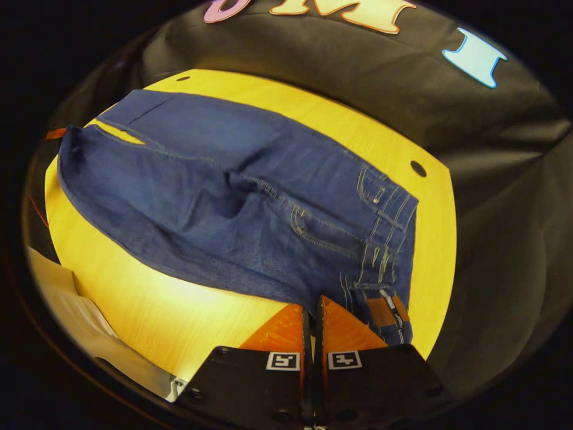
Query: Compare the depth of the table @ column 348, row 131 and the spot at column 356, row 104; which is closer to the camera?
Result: the table @ column 348, row 131
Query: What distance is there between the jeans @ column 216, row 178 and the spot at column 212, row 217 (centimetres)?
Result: around 6.3 cm
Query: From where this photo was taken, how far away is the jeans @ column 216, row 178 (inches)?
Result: around 9.9 in
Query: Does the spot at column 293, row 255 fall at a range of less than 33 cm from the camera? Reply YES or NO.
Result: YES
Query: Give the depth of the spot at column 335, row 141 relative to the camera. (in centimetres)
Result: around 33.2 cm
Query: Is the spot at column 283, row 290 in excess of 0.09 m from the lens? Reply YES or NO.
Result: YES
